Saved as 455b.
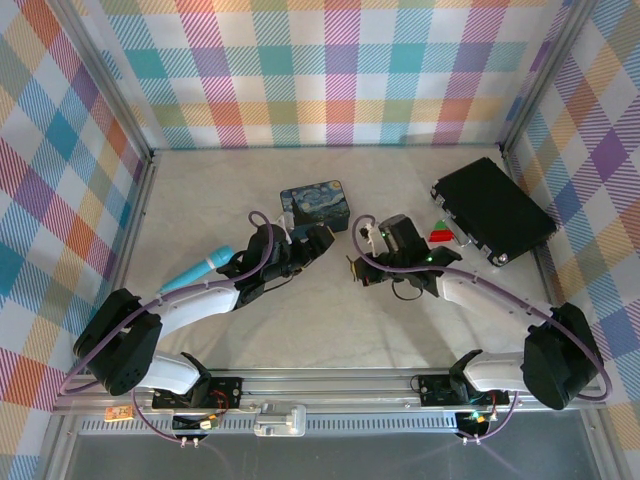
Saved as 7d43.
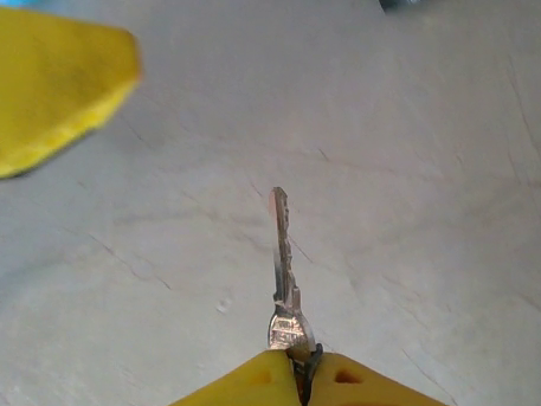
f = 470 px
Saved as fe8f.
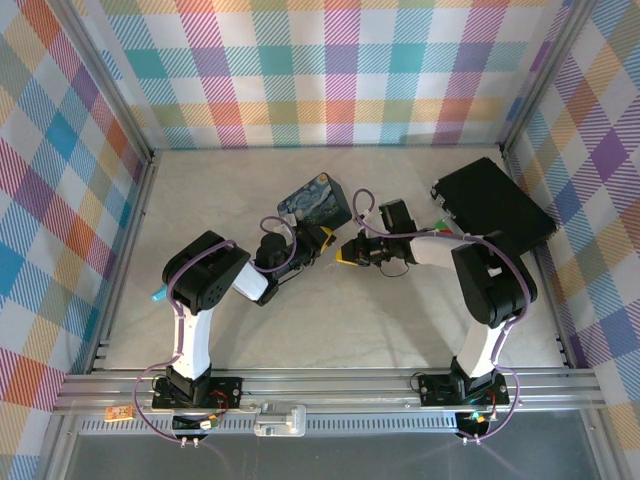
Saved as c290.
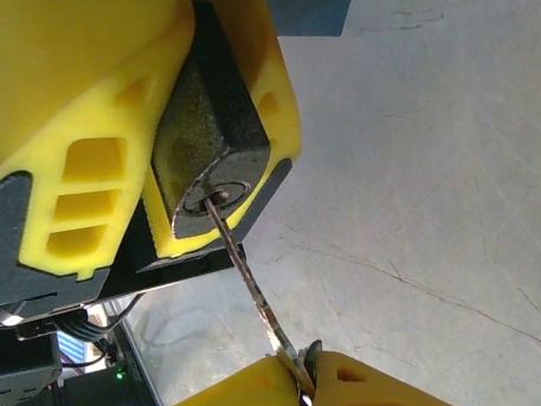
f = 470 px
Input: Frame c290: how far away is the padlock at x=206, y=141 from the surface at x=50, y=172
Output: around 22 mm
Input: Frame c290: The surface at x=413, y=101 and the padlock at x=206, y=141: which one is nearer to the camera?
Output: the padlock at x=206, y=141
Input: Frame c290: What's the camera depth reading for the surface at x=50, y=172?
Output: around 67 mm
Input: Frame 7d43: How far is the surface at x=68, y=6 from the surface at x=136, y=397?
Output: around 278 mm
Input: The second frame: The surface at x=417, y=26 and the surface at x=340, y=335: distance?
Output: around 150 mm
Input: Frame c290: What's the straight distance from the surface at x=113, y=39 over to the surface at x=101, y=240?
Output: around 38 mm
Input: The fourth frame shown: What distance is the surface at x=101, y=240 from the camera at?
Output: around 87 mm
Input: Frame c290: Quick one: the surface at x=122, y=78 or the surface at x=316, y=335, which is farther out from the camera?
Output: the surface at x=316, y=335
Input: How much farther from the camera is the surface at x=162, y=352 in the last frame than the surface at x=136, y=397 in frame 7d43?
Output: 137 mm
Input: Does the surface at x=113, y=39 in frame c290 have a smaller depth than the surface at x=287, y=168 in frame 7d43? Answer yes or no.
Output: yes
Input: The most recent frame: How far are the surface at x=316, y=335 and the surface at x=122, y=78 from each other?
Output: around 158 mm
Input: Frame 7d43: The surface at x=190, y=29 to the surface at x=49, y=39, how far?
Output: around 151 mm
